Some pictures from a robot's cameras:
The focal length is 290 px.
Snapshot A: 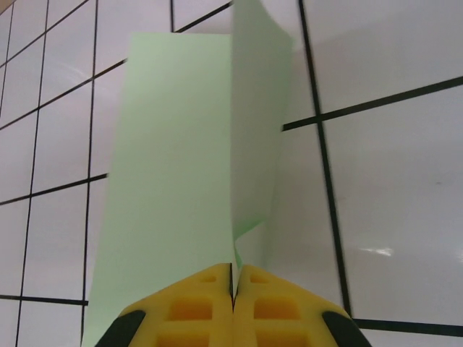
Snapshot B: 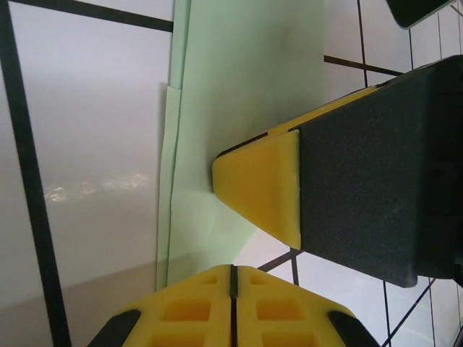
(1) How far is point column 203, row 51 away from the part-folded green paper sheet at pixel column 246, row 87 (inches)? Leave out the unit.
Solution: 0.9
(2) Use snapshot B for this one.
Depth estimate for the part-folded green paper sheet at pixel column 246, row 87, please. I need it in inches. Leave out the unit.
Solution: 4.9
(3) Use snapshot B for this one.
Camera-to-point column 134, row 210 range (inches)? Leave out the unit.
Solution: 3.6
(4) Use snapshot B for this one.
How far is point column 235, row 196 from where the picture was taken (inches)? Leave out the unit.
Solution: 3.8
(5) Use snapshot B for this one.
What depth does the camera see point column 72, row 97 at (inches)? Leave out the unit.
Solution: 3.1
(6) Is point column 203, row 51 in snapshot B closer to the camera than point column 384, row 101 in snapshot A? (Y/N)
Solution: Y
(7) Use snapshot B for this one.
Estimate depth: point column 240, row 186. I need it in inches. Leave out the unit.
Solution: 3.7
